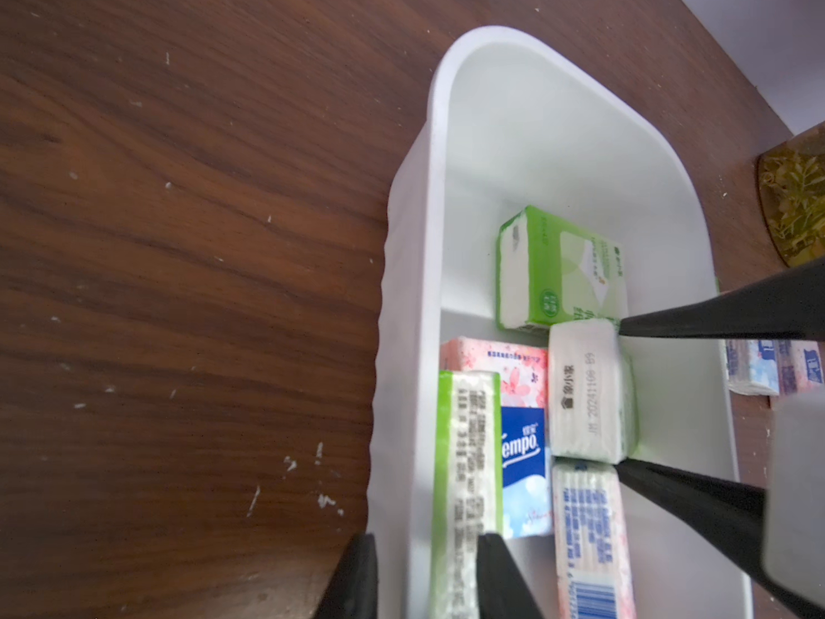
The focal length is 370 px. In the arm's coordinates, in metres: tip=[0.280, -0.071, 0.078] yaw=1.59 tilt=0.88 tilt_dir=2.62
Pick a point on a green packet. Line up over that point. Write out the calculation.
Green packet: pixel (556, 263)
Going straight down, the gripper lands at: (436, 540)
Error right in the image: about 0.080 m
Error up in the image: about 0.095 m
Image right, in the arm's axes = (cos(yaw), sin(yaw)) = (cos(1.59), sin(1.59)) = (-0.019, 1.000)
Image up, in the arm's axes = (-sin(yaw), cos(yaw)) = (-1.000, -0.019)
Move = error right * image right + error up * image up = 0.080 * (-0.019, 1.000) + 0.095 * (-1.000, -0.019) = (-0.097, 0.078) m
Goal = tip + move = (0.280, -0.071) + (-0.097, 0.078) = (0.183, 0.007) m
Distance to move = sqrt((-0.097)^2 + 0.078^2) = 0.124 m
Lined up to begin with (within 0.02 m)? 0.124 >= 0.02, so no
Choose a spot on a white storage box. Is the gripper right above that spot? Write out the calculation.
White storage box: pixel (527, 136)
Going straight down, the gripper lands at: (436, 540)
Error right in the image: about 0.060 m
Error up in the image: about 0.149 m
Image right, in the arm's axes = (cos(yaw), sin(yaw)) = (cos(1.59), sin(1.59)) = (-0.019, 1.000)
Image up, in the arm's axes = (-sin(yaw), cos(yaw)) = (-1.000, -0.019)
Move = error right * image right + error up * image up = 0.060 * (-0.019, 1.000) + 0.149 * (-1.000, -0.019) = (-0.150, 0.057) m
Goal = tip + move = (0.280, -0.071) + (-0.150, 0.057) = (0.130, -0.014) m
Distance to move = sqrt((-0.150)^2 + 0.057^2) = 0.160 m
Lined up (within 0.02 m)? 0.160 >= 0.02, so no
